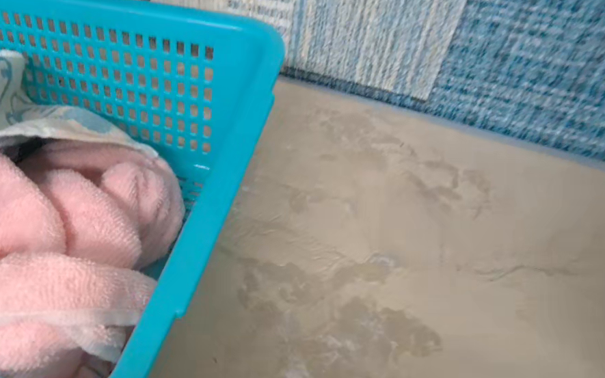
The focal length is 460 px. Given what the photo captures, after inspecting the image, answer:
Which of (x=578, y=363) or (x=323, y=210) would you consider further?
(x=323, y=210)

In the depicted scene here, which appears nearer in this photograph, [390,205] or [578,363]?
[578,363]

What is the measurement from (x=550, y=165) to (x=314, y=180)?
6.84 inches

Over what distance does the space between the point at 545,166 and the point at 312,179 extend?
0.172 m

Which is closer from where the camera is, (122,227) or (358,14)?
(122,227)

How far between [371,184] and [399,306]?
0.323 ft

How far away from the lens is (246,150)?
242mm

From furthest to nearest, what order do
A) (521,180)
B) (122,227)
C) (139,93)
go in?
(521,180) > (139,93) > (122,227)

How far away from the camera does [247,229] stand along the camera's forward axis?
1.122 ft

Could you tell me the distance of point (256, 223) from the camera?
347 mm

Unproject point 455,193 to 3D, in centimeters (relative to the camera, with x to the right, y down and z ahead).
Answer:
(10.7, 0.6, 38.6)

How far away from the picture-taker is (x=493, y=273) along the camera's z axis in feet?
1.128

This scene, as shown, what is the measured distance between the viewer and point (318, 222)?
0.353 meters

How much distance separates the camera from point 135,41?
0.327 m

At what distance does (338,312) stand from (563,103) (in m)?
0.251

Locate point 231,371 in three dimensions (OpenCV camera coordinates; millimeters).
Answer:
(-43, 105, 272)

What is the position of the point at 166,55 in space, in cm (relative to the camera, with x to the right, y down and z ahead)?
(-9.6, -8.8, 32.7)

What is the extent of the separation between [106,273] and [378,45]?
335 mm

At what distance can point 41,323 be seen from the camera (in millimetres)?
163

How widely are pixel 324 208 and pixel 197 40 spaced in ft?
0.472

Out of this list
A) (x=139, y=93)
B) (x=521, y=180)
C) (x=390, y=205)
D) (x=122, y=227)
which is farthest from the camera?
(x=521, y=180)

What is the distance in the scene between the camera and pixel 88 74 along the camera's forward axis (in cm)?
34.7

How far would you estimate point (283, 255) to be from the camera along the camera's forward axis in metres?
0.331
